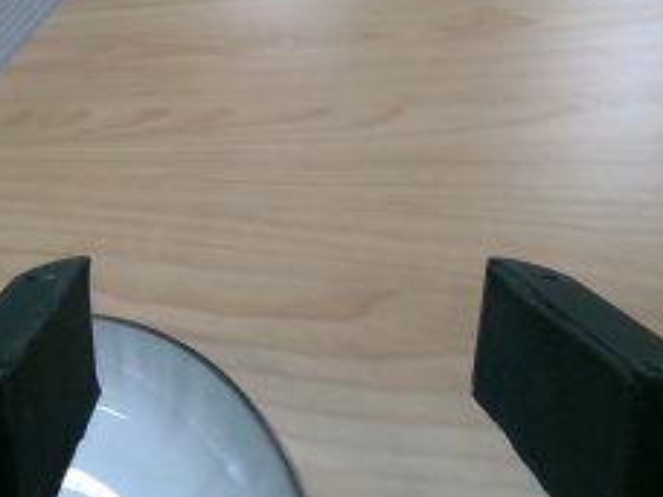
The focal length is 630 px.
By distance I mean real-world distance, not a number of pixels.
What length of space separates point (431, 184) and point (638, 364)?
175 mm

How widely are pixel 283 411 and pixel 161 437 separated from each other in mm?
46

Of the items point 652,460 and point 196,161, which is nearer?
point 652,460

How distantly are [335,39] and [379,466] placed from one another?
0.22m

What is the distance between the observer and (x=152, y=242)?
0.25 m

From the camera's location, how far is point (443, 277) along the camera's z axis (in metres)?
0.22

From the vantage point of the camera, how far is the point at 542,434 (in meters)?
0.09

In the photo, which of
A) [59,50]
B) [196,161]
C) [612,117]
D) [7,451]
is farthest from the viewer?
[59,50]

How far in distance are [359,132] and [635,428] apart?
0.21 meters

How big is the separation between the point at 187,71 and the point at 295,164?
0.356 ft

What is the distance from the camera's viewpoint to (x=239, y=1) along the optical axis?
372 mm

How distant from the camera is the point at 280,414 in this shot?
0.633 feet

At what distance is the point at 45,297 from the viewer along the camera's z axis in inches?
3.17

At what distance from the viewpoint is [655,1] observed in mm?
290

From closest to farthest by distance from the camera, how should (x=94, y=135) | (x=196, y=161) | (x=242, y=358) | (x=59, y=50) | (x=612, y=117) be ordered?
(x=242, y=358) → (x=612, y=117) → (x=196, y=161) → (x=94, y=135) → (x=59, y=50)

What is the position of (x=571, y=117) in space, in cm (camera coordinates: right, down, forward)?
(8.8, -4.9, 25.4)

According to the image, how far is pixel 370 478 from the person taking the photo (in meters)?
0.18

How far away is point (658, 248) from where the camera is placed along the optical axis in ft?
0.69

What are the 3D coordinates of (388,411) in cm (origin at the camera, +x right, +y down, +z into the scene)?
(1.6, 4.8, 18.8)

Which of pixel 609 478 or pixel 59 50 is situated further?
pixel 59 50

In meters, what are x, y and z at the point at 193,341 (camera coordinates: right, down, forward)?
(-0.048, 0.032, 0.215)

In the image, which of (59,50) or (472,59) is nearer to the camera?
(472,59)

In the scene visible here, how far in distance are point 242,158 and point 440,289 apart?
0.11 metres
